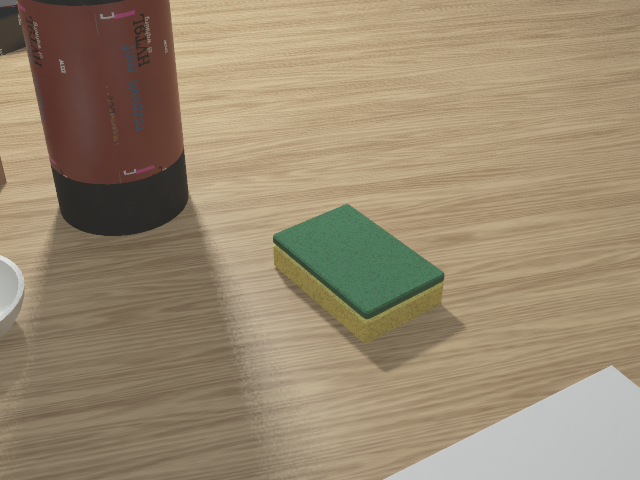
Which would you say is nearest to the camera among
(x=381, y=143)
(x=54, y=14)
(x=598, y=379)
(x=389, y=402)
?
(x=598, y=379)

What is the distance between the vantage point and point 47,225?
569 millimetres

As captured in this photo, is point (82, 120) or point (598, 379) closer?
point (598, 379)

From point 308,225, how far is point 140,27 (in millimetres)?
153

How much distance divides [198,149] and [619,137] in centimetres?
32.8

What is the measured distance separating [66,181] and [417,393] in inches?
10.29

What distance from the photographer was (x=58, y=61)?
49.0 cm

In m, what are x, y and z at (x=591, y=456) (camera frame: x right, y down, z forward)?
(0.103, 0.082, 0.326)

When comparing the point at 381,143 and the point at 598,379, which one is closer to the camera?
the point at 598,379

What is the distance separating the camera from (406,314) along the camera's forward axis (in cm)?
48.5

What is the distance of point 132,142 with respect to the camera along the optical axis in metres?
0.52

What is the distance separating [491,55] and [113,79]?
0.42 m

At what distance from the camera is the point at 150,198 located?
55.2 cm

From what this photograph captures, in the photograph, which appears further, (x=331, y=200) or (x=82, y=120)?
(x=331, y=200)

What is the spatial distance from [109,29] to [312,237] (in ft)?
0.55

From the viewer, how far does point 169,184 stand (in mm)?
560

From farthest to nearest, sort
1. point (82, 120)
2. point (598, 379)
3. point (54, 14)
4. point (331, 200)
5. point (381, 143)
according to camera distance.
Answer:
point (381, 143)
point (331, 200)
point (82, 120)
point (54, 14)
point (598, 379)

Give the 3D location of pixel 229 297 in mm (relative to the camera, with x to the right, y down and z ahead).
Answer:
(-54, 34, 510)

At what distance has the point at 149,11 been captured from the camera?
49.1 centimetres

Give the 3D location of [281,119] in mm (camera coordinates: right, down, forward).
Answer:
(-31, -97, 691)

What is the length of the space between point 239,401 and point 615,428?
0.623ft

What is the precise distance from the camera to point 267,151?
65.0 cm

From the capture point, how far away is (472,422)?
43.1 centimetres
